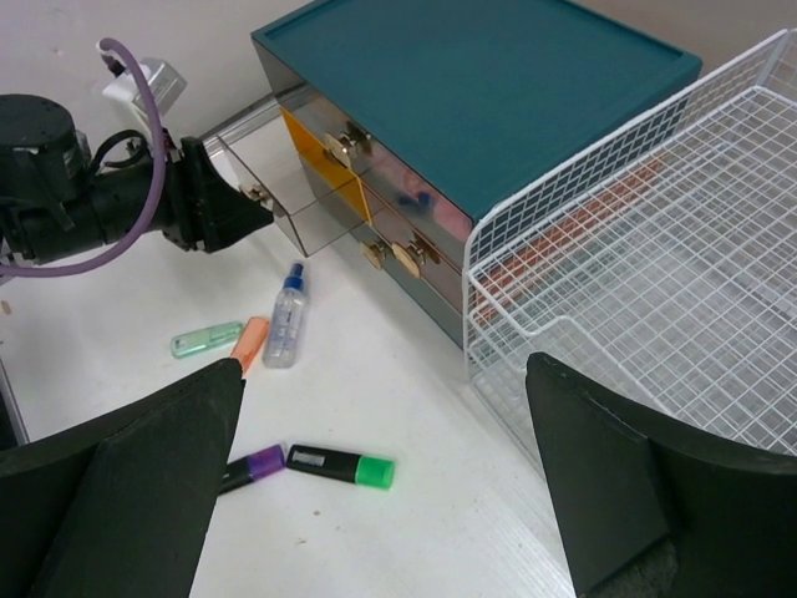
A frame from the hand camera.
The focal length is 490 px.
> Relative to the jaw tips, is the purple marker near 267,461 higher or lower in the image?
Lower.
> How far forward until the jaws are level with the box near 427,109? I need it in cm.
27.8 cm.
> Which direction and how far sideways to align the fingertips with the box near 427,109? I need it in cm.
Right 2.7 cm.
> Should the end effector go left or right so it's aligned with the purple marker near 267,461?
Left.
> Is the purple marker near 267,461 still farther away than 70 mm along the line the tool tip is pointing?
Yes.
